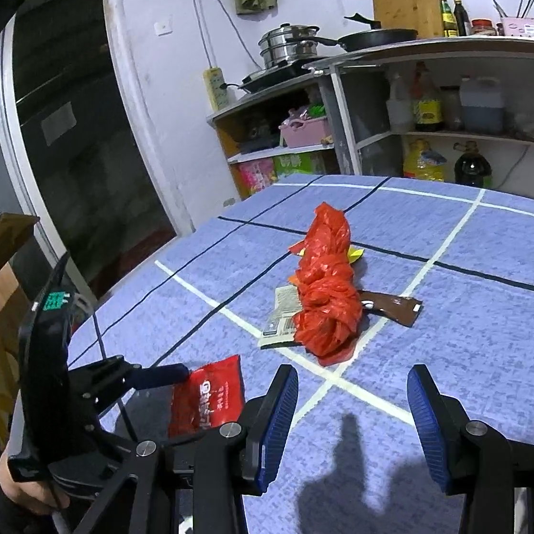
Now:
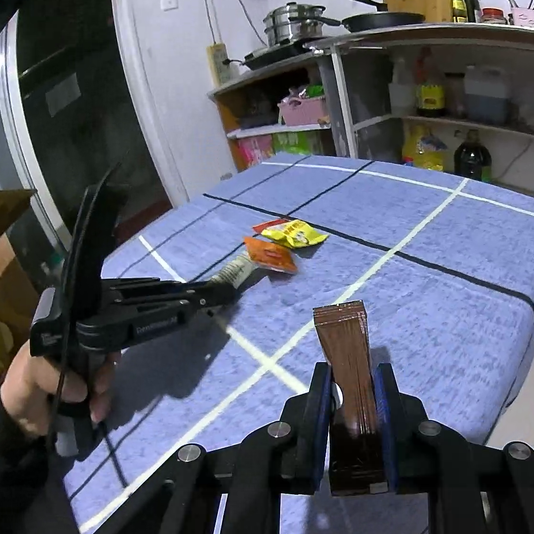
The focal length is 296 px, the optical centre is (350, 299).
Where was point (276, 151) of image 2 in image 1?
[278, 174]
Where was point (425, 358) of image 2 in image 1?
[484, 357]
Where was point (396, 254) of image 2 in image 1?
[435, 264]
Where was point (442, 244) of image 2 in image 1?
[476, 252]
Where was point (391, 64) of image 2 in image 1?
[387, 81]
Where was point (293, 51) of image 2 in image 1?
[292, 72]
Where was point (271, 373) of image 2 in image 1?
[338, 387]
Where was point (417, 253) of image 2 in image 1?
[455, 262]
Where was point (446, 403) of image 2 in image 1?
[512, 394]
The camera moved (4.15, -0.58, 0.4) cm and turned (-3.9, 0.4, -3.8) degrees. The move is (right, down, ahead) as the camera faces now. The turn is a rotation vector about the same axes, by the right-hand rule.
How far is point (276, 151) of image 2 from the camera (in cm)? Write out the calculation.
Same point in image 1: (278, 174)
Lens distortion: too large to triangulate
Depth ~ 117.4 cm
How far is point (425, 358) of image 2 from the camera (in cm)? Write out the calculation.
Same point in image 1: (484, 357)
Lens distortion: too large to triangulate
Depth ~ 18.9 cm
